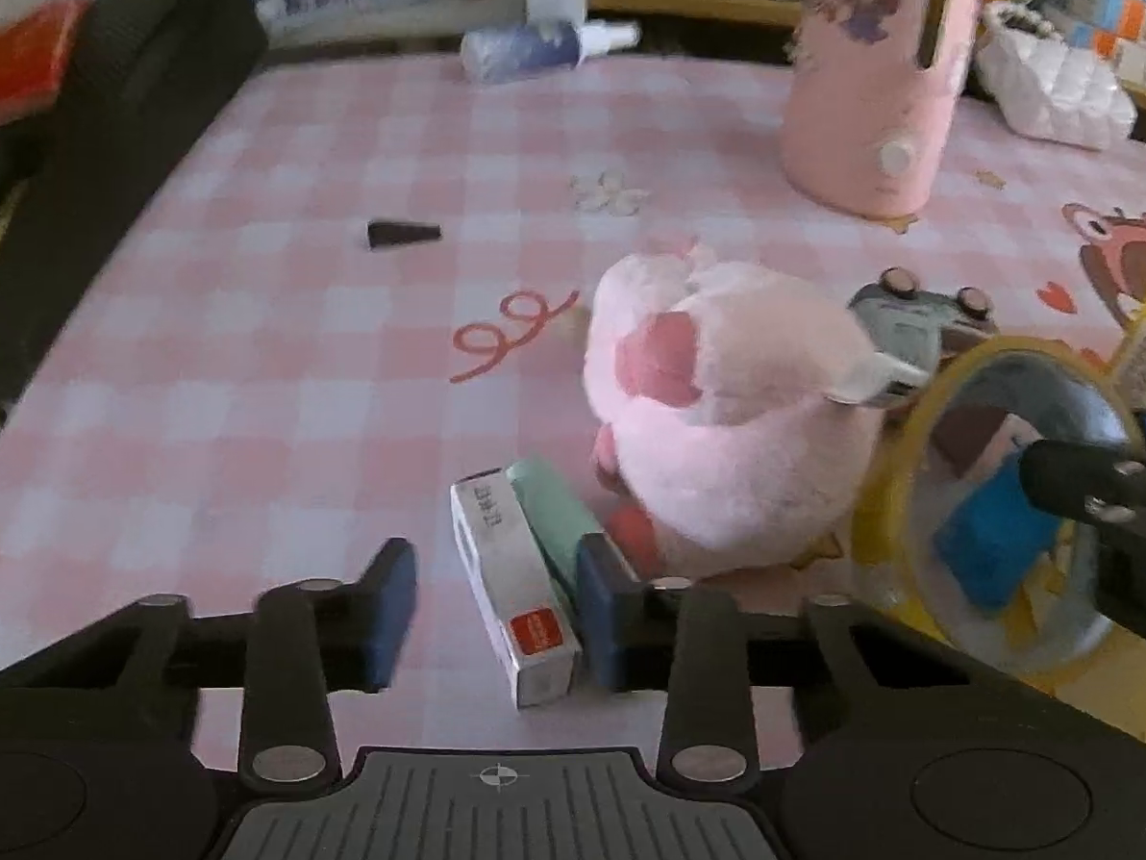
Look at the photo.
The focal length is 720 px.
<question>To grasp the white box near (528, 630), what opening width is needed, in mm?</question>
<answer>Looks like 18 millimetres.</answer>
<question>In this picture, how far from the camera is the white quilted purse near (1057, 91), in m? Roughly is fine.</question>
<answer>Maybe 0.36 metres.</answer>
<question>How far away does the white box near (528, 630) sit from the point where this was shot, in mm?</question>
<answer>157 millimetres or so.</answer>
